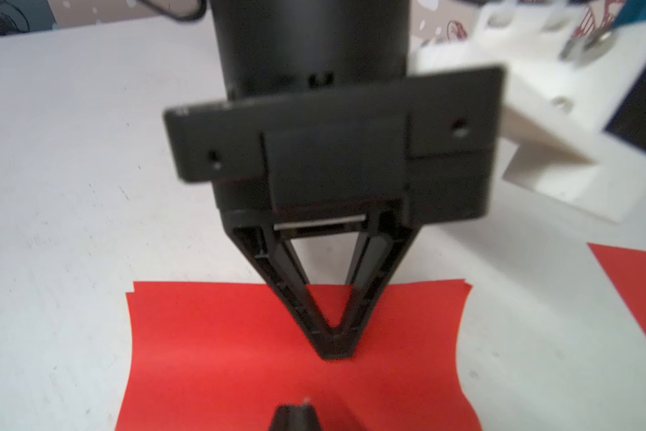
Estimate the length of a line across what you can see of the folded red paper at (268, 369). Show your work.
Physical span ≈ 15.3 cm
Endpoints: (127, 381), (457, 355)
Span in pixels = √((457 - 127)² + (381 - 355)²) = 331 px
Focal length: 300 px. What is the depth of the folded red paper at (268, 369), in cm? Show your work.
Depth = focal length × physical span / span in pixels = 300 × 15.3 / 331 = 13.9 cm
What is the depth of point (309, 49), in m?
0.072
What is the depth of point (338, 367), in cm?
14.2
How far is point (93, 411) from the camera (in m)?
0.124
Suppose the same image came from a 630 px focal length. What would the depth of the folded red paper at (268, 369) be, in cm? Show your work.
Depth = focal length × physical span / span in pixels = 630 × 15.3 / 331 = 29.1 cm
